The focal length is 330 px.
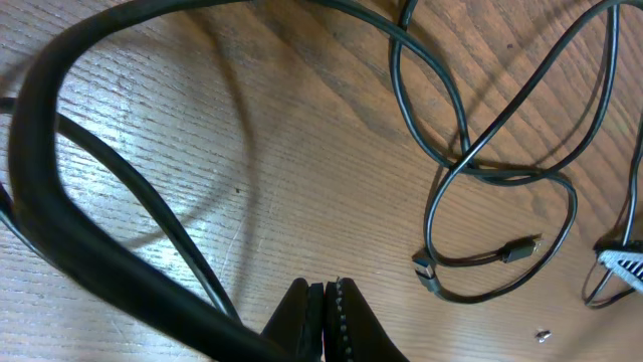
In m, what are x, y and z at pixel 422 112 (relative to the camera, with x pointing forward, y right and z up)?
(0.169, 0.051, 0.036)

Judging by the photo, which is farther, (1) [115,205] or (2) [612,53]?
(2) [612,53]

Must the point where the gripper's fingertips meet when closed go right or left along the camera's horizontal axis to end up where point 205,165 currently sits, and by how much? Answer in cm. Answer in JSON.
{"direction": "left", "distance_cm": 5.1}

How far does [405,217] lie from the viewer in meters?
0.20

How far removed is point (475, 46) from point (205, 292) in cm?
19.1

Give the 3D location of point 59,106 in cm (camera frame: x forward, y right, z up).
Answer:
(11.4, -9.3, 2.7)

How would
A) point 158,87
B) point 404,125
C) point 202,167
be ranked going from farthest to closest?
point 404,125 → point 202,167 → point 158,87

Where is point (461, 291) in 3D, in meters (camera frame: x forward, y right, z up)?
(0.273, 0.116, -0.092)

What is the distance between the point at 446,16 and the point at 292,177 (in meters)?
0.10

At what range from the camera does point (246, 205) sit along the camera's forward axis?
160 millimetres

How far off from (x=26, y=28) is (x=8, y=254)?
0.09m

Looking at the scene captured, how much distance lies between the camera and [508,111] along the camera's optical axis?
188 mm

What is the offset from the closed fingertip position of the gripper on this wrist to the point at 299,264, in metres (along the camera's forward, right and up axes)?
(0.098, -0.013, -0.016)

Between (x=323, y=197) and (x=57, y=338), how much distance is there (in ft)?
0.49

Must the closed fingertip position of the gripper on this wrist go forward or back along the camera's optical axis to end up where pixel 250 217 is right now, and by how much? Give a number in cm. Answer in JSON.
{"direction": "forward", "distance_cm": 6.9}

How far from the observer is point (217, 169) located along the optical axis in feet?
0.48

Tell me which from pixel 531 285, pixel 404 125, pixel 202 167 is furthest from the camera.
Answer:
pixel 531 285

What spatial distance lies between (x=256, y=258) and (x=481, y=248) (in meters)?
0.18

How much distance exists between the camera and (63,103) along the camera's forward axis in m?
0.11

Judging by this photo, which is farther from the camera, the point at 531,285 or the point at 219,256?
the point at 531,285

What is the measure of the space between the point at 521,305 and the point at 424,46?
0.30m

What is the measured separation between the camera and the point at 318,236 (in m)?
0.19

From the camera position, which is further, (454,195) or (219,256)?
(454,195)

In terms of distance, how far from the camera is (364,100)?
6.08 inches

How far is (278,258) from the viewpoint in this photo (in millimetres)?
185

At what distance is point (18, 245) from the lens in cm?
13.3

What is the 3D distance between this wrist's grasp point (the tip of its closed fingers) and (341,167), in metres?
0.09
